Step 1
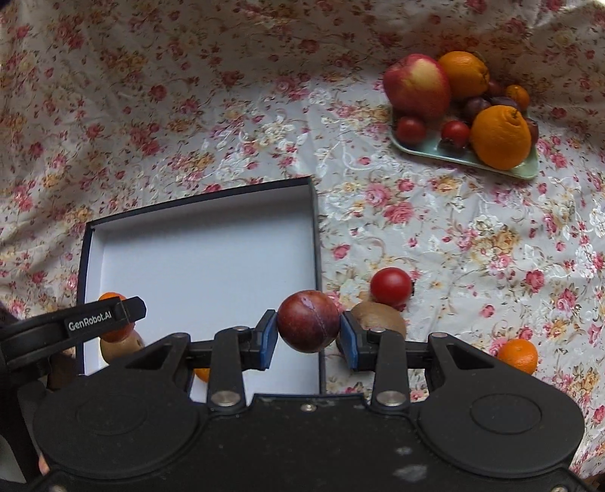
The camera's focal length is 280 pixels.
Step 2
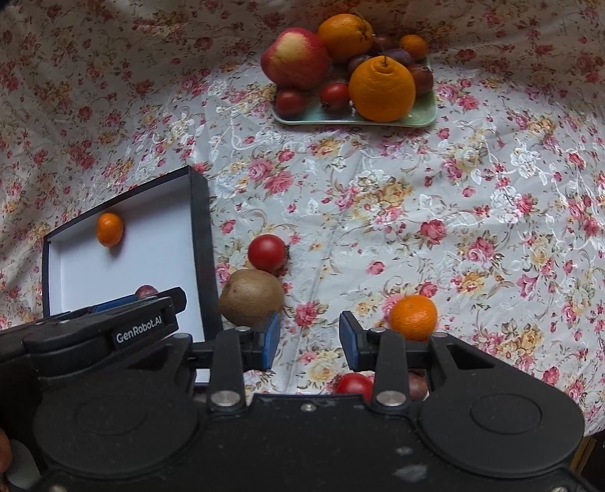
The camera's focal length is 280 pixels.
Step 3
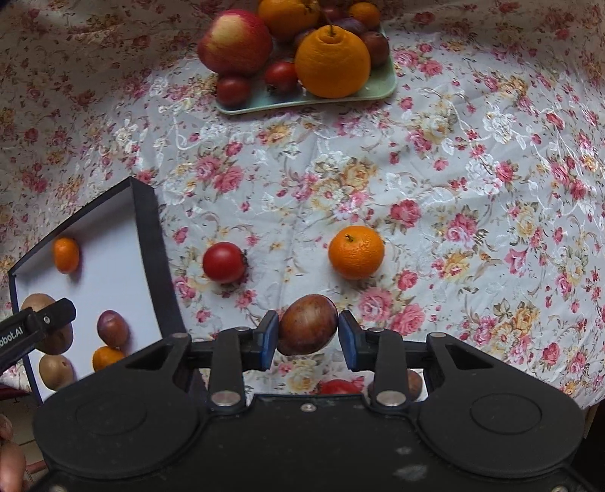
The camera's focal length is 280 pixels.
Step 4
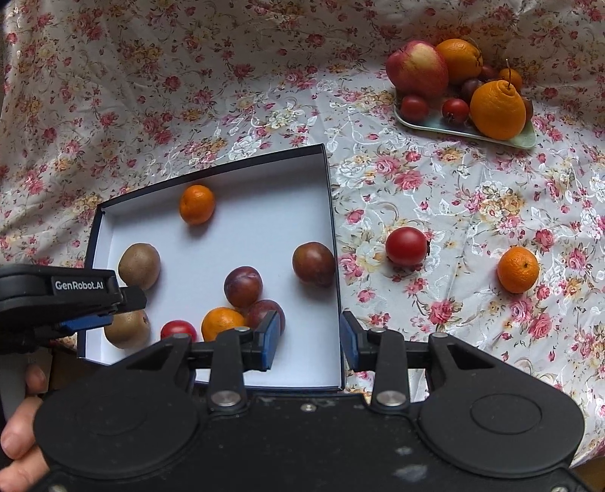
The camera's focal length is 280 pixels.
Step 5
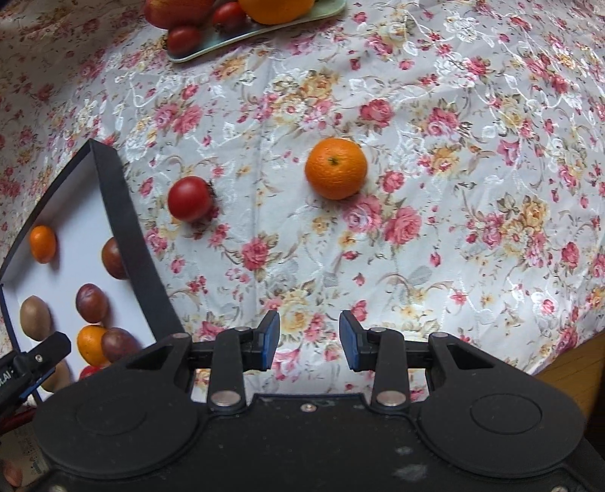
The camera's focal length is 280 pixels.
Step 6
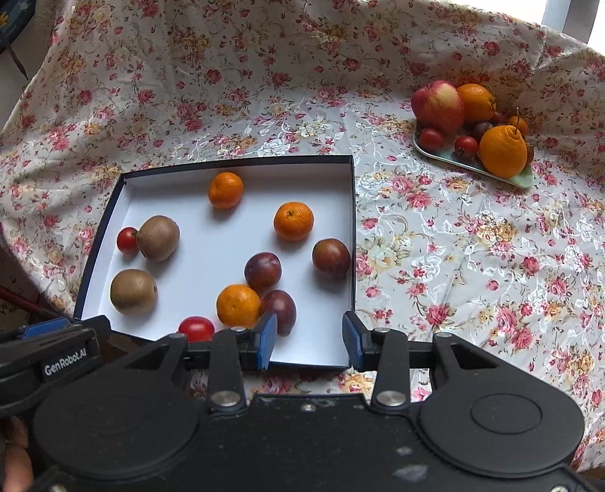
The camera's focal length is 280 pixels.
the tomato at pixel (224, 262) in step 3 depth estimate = 21 centimetres
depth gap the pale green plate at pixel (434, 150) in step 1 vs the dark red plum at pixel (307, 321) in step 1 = 16 centimetres
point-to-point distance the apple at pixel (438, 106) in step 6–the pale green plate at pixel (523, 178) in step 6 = 16 centimetres
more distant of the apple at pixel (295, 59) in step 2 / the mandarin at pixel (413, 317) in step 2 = the apple
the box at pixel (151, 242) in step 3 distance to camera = 22 centimetres
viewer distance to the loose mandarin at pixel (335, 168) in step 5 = 16 centimetres
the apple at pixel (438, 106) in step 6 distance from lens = 29 centimetres
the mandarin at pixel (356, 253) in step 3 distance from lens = 19 centimetres
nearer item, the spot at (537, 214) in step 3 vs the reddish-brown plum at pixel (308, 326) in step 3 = the reddish-brown plum at pixel (308, 326) in step 3
